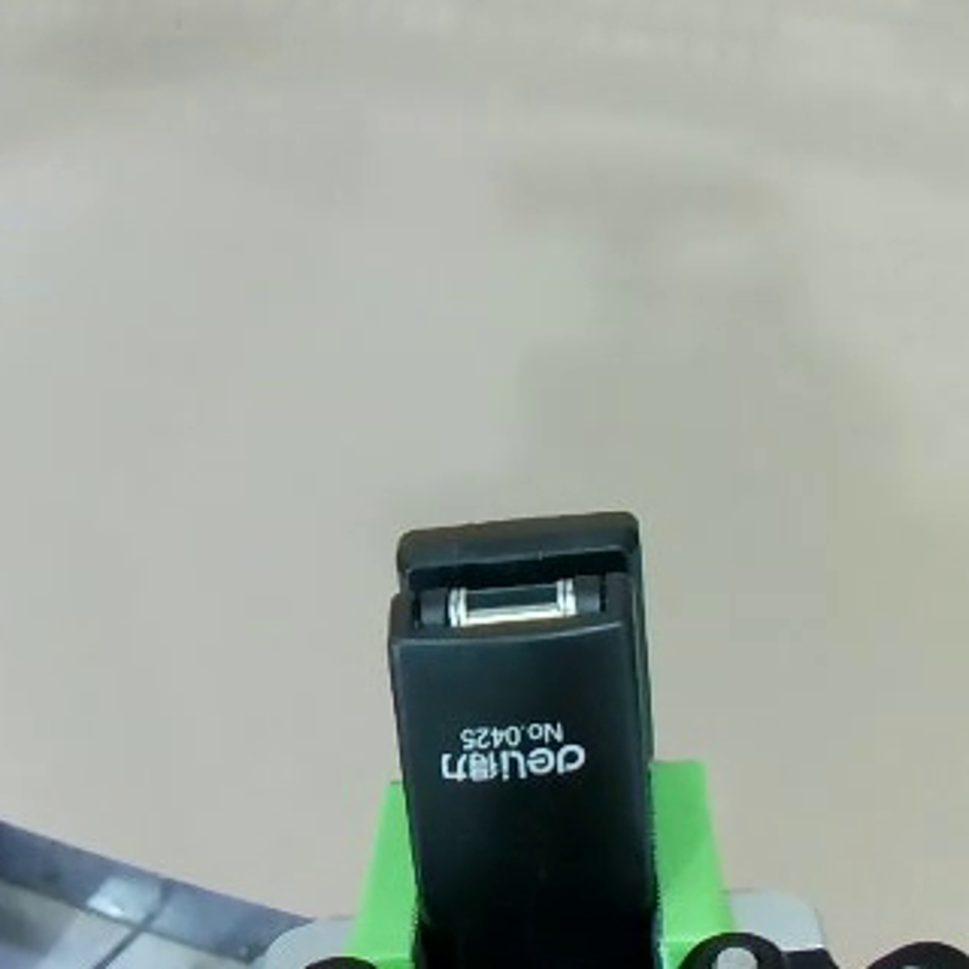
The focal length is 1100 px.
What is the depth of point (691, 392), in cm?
35.6
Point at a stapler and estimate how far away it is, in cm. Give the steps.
Location: (522, 919)
Edge pixels: (415, 879), (654, 863)
Span in pixels = sqrt((654 - 415)^2 + (879 - 863)^2) = 240 px
Physical span ≈ 2.7 cm
Depth = focal length * physical span / span in pixels = 1100 * 2.7 / 240 = 12.4 cm
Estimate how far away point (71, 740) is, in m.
0.456
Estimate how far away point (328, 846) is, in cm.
44.2
